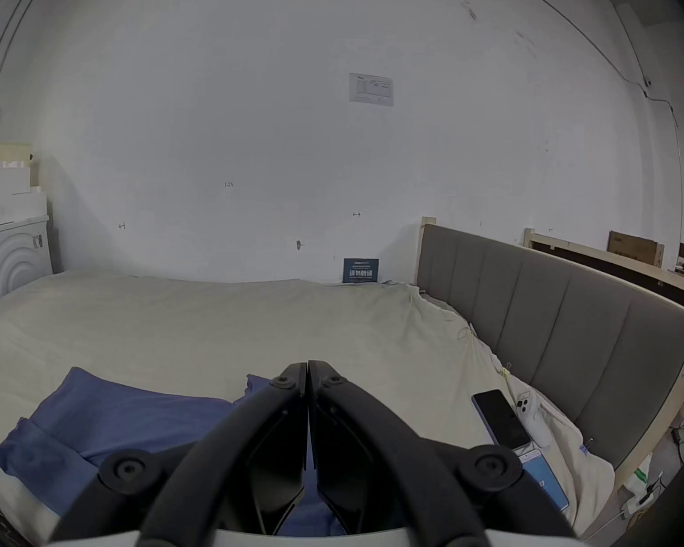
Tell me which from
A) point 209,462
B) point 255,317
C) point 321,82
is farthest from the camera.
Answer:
point 321,82

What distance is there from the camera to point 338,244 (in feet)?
4.01

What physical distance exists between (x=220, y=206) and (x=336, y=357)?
2.925 ft

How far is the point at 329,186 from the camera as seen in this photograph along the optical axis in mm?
1137

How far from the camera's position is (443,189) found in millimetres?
1225

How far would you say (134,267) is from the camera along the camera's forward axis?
106.8 centimetres

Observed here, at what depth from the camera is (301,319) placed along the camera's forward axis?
0.81 meters

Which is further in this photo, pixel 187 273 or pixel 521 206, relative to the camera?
pixel 521 206

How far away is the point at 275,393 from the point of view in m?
0.08

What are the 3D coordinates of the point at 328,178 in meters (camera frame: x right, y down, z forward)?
(-0.056, -0.441, 1.125)

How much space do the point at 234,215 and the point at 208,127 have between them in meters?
0.46

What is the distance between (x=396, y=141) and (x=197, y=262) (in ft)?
3.81

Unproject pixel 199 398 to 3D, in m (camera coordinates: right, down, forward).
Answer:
(-0.278, 0.261, 0.419)

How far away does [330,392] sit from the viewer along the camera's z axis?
0.08 m

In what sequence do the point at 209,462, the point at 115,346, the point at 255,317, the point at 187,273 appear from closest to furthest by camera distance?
the point at 209,462 → the point at 115,346 → the point at 255,317 → the point at 187,273

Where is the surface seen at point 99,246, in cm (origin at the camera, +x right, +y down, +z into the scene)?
(-138.4, -13.0, 99.3)

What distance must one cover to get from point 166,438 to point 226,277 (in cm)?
94.8

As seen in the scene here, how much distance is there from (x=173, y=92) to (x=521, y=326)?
5.529 feet

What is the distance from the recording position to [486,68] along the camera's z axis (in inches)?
41.17

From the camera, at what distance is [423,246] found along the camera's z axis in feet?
3.79

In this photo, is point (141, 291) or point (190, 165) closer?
point (141, 291)

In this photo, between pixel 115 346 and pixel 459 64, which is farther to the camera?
pixel 459 64

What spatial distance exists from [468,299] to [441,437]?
503mm
